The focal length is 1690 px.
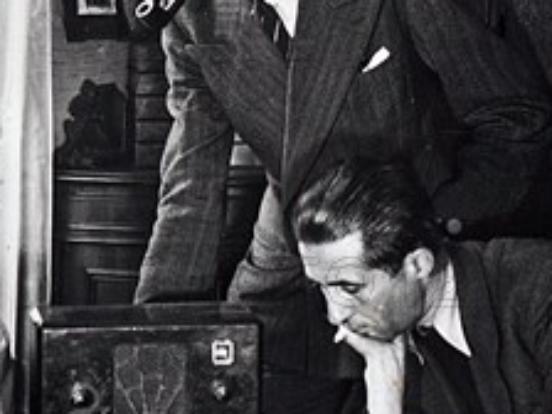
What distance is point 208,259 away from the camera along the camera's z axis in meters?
2.46

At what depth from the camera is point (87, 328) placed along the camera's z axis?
2303 millimetres

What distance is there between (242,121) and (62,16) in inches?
11.7

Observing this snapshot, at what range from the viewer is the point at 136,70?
2.48 metres

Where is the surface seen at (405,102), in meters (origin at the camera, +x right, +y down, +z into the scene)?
(0.19, -0.15, 2.41)

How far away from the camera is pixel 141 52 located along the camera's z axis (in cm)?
248

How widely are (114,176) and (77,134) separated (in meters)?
0.08

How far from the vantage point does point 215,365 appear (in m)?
2.32

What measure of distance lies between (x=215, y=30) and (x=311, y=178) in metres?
0.26

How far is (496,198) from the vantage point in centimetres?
241

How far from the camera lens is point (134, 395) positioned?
7.60ft

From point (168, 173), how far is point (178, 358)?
30cm

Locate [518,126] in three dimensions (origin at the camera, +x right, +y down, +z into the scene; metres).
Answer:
(0.35, -0.12, 2.43)

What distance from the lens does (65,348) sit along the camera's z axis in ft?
7.54

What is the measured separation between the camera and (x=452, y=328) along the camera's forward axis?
237 cm

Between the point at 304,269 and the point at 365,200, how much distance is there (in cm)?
13

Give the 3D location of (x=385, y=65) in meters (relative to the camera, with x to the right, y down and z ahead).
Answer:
(0.16, -0.20, 2.42)

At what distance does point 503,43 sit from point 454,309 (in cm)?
40
